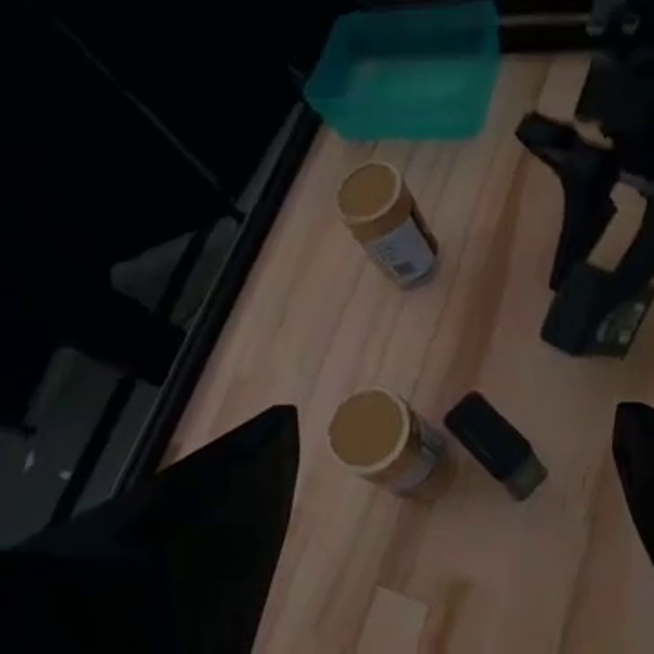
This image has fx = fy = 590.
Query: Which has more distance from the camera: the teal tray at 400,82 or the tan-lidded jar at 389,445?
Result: The teal tray
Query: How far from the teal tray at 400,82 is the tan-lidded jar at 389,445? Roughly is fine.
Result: Approximately 0.46 meters
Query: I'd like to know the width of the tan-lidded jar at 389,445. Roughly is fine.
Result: Approximately 0.05 meters
